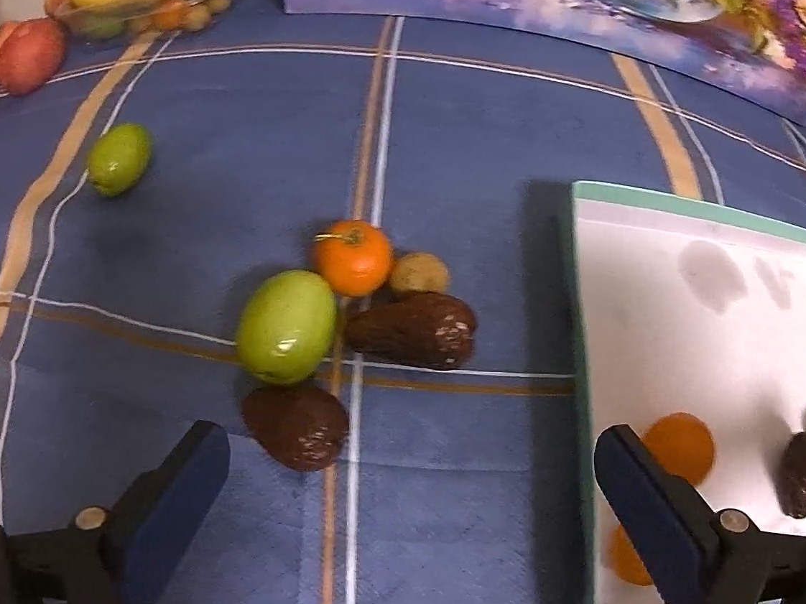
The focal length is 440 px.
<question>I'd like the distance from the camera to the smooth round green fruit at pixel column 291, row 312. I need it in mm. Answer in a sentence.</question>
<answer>It's roughly 171 mm from the lens.</answer>
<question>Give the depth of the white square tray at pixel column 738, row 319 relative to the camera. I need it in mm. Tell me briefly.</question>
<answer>Depth: 218 mm.</answer>
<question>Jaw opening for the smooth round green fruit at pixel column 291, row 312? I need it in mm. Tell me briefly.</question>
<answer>Roughly 39 mm.</answer>
